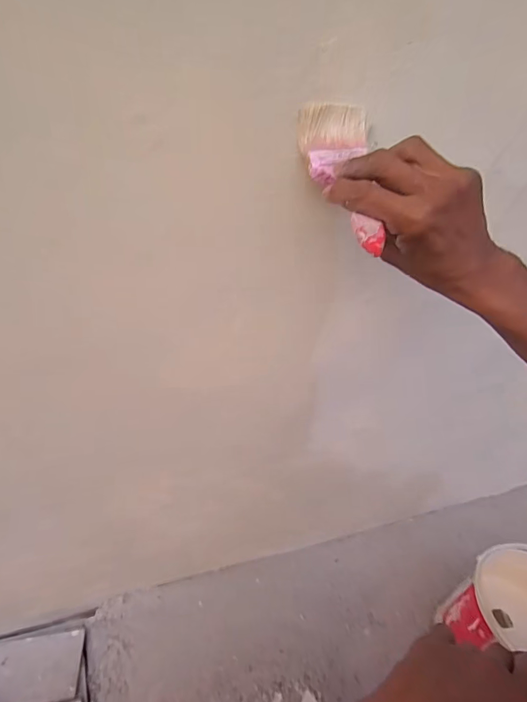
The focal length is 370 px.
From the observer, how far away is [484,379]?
0.656m

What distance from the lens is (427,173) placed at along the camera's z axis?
0.260 meters

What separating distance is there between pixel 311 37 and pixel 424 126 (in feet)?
0.453

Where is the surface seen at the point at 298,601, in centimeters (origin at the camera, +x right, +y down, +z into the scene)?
(6.3, 46.4, 68.8)

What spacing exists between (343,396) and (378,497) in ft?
0.875

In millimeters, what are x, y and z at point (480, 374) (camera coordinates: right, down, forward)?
(374, 42, 656)

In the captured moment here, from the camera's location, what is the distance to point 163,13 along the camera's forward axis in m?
0.320

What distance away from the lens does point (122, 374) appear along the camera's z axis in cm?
53.3

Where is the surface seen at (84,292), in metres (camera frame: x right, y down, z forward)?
(-0.236, -0.076, 0.485)

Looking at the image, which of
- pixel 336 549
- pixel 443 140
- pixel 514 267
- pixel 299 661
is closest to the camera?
pixel 514 267

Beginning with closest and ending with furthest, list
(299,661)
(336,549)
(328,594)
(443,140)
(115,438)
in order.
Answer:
(443,140), (115,438), (299,661), (328,594), (336,549)

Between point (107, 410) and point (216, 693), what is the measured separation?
464 millimetres

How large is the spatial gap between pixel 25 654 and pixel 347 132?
2.760 ft

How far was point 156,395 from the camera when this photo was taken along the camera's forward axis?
1.816 ft

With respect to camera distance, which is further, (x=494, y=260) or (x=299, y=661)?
(x=299, y=661)

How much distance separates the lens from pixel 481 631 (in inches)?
21.70

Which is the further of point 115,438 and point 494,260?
point 115,438

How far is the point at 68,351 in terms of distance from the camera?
487 mm

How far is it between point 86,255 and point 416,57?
0.411 m

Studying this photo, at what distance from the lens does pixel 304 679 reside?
0.599m

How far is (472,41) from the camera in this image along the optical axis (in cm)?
35.9

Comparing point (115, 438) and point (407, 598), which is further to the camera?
point (407, 598)

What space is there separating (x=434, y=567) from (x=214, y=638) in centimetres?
45.9
